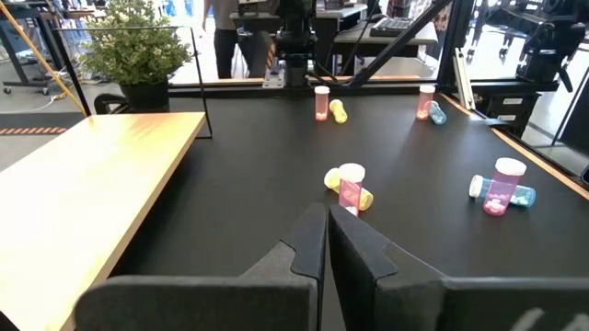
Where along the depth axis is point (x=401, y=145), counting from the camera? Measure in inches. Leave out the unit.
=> 18.7
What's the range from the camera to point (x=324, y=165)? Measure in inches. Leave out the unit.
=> 16.7
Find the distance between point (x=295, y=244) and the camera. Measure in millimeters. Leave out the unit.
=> 74
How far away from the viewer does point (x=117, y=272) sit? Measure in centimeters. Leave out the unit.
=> 26.4
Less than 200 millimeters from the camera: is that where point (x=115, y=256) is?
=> nope
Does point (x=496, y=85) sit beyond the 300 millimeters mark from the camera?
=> yep
